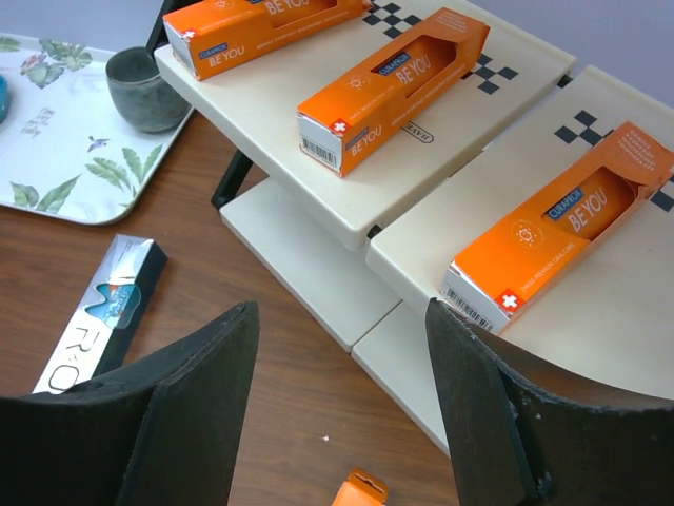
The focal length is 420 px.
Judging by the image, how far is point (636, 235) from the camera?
0.24 metres

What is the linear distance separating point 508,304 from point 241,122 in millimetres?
205

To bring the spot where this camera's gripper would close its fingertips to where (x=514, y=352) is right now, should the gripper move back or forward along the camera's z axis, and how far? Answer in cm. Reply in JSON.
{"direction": "back", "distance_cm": 5.4}

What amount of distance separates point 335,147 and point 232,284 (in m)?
0.29

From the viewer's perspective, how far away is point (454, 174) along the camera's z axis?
0.27 meters

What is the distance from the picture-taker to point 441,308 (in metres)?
0.13

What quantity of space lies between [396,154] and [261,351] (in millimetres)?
268

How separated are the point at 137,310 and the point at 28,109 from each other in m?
0.40

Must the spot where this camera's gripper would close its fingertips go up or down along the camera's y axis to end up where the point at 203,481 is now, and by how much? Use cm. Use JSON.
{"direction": "down", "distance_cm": 3.3}

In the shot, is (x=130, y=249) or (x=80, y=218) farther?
(x=80, y=218)

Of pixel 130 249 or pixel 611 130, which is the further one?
pixel 130 249

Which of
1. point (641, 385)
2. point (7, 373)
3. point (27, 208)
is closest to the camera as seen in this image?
point (641, 385)

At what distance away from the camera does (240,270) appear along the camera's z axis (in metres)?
0.49

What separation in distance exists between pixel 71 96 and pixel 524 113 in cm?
65.1

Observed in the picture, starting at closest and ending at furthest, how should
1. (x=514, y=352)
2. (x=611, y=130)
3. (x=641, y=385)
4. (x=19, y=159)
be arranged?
(x=514, y=352) < (x=641, y=385) < (x=611, y=130) < (x=19, y=159)

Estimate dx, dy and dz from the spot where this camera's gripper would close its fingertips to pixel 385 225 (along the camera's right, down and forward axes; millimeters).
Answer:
(26, -38, 99)

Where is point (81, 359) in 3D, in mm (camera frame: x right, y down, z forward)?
(-253, 96, 393)

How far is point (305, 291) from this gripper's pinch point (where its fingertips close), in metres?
0.30

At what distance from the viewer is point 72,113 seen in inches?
23.76

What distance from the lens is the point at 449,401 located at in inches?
4.67

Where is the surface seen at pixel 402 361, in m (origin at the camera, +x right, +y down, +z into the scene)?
(0.056, 0.100, 0.408)

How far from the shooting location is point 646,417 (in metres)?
0.04

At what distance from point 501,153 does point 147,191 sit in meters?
0.45

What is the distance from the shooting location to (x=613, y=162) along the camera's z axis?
23.0 cm

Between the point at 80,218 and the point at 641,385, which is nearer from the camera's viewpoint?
the point at 641,385

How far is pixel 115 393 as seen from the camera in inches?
2.59

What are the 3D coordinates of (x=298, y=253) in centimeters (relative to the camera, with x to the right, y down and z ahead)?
(-5.3, -0.7, 46.6)
